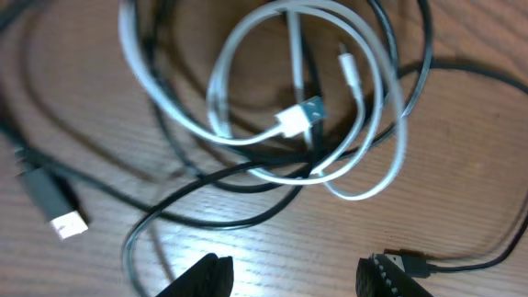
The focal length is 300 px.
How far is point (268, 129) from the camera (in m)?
0.171
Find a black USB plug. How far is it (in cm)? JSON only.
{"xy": [50, 191], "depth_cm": 15.2}
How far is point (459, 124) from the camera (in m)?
0.198
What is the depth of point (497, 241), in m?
0.234
